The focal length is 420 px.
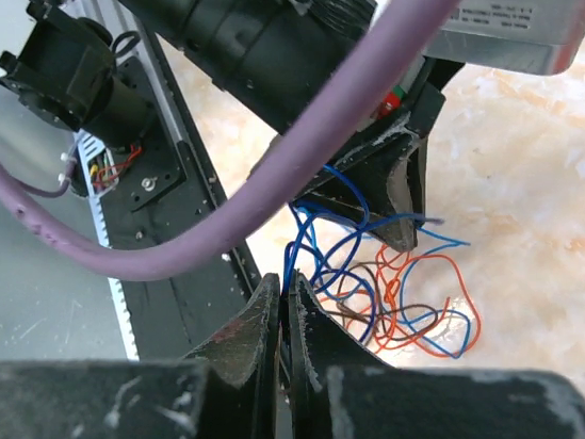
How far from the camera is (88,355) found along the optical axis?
1.289ft

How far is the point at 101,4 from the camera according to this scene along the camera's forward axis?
57.6 centimetres

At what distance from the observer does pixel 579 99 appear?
293mm

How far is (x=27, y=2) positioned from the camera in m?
0.316

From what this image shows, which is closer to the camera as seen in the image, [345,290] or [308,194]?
[308,194]

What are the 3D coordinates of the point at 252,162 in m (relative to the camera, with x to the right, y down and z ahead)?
(-0.038, -0.053, 0.393)

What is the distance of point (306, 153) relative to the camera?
64mm

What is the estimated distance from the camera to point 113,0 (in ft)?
1.860

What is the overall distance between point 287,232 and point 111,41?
0.248 meters

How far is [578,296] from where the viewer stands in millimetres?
258

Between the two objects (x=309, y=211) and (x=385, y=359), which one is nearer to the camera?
(x=309, y=211)

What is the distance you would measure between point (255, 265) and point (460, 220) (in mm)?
170

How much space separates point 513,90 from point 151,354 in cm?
36.6

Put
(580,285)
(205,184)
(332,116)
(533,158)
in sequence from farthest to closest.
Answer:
(205,184) → (533,158) → (580,285) → (332,116)

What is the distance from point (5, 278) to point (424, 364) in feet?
1.509

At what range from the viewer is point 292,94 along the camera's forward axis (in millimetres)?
165

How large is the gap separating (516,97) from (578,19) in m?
0.236

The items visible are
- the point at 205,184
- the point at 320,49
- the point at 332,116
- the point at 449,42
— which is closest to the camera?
the point at 332,116

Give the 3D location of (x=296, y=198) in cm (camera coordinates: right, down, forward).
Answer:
(0.2, -1.1, 21.8)

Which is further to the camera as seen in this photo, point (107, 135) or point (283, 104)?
point (107, 135)

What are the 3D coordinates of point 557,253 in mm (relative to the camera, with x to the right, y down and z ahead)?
(175, 22, 270)

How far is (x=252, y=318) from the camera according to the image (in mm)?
100

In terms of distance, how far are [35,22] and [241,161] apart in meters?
0.194
